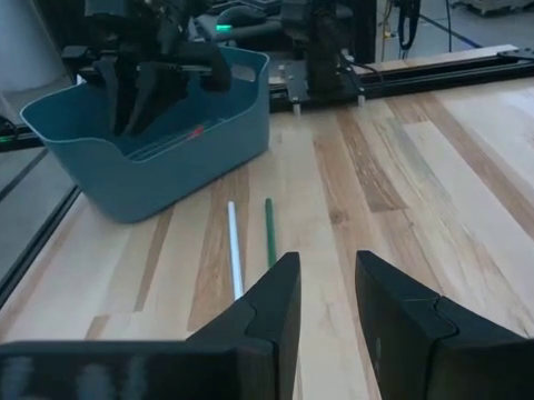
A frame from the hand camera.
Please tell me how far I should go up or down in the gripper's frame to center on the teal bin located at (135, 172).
down: 46 mm

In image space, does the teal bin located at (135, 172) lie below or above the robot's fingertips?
above

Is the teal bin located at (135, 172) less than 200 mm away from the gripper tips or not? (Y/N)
N

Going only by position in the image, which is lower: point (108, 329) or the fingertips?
point (108, 329)

